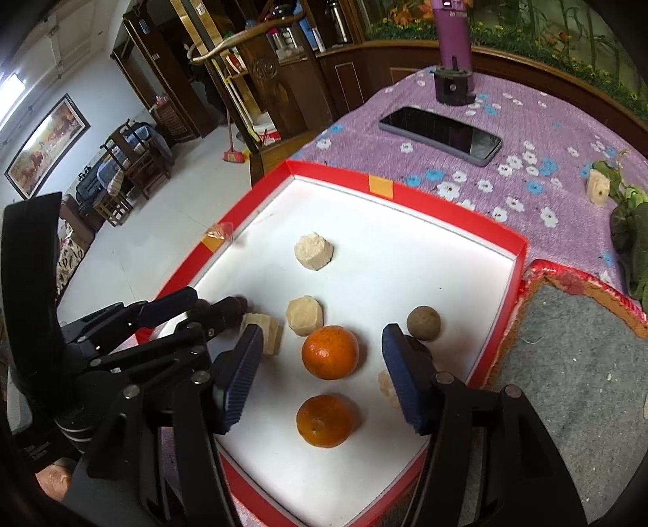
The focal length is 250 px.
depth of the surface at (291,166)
The surface at (291,166) lies at roughly 27.0 centimetres from the camera.
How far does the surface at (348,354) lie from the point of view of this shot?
The distance from the camera to the surface at (348,354) is 13.5 centimetres.
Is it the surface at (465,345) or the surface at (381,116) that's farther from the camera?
In this photo, of the surface at (465,345) and the surface at (381,116), the more distant one is the surface at (381,116).
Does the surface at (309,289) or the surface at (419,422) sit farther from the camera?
From the camera's viewpoint, the farther of the surface at (309,289) and the surface at (419,422) is the surface at (309,289).
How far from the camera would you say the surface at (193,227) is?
The distance between the camera and the surface at (193,227) comes out to 168.7 centimetres.
